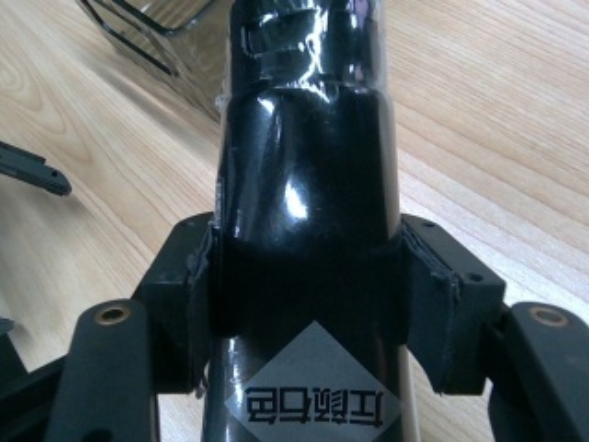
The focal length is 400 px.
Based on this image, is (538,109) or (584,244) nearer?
(584,244)

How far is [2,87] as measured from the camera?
30.5 centimetres

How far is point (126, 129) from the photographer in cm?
24.9

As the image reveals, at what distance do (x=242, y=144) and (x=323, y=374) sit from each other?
5.0 cm

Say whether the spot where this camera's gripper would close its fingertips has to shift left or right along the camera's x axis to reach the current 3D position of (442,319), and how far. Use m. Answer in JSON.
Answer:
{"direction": "right", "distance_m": 0.026}

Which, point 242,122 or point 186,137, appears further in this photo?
point 186,137

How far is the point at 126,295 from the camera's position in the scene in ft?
0.663

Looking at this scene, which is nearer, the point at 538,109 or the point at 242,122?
the point at 242,122

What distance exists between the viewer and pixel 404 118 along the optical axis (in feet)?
0.664

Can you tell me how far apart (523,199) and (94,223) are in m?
0.219

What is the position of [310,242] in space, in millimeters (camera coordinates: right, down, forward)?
(3, 4, 80)

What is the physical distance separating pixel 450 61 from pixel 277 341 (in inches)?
7.35

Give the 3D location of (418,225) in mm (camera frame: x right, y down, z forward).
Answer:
(29, 1, 97)

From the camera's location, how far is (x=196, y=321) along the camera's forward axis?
76 mm

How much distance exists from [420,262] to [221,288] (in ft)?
0.138

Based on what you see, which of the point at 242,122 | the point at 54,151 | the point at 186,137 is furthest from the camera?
the point at 54,151

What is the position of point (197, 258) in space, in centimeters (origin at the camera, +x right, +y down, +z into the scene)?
(-1.9, 0.8, 7.9)

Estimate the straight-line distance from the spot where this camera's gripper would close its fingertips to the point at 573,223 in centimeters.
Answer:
12.1

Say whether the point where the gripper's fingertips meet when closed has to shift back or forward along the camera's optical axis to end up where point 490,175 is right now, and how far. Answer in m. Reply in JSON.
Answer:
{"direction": "forward", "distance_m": 0.068}

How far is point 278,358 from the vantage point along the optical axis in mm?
78

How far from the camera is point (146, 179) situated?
0.753 ft

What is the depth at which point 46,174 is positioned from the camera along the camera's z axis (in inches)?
8.17

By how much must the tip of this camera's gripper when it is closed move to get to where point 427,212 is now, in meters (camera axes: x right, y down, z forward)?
(0.057, -0.012, 0.069)

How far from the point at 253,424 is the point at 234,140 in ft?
0.191

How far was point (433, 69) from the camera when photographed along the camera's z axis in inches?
8.26

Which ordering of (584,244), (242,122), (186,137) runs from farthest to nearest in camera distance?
(186,137) > (584,244) > (242,122)

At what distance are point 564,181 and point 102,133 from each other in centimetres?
25.5
